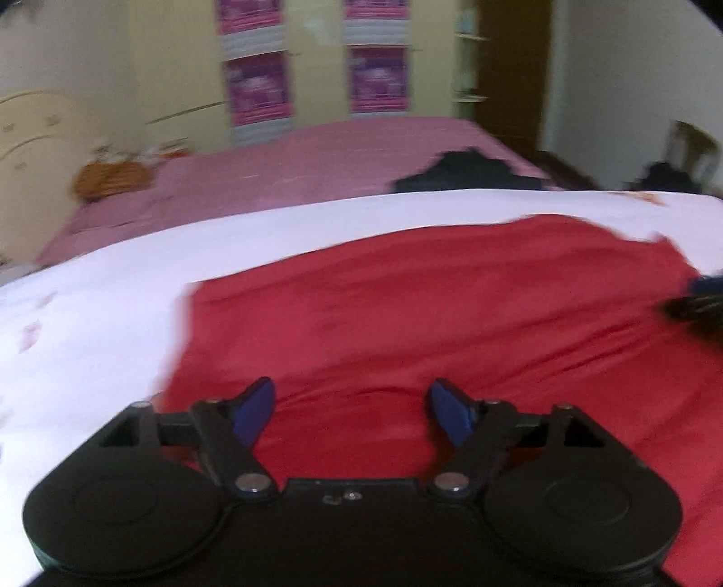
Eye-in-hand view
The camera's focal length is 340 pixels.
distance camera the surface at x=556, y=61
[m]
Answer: ~2.038m
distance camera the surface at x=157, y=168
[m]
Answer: ~1.339m
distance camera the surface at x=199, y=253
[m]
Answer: ~0.282m
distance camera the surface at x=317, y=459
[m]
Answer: ~0.130m
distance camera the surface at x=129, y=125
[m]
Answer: ~1.444m
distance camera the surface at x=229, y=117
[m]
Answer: ~1.834m
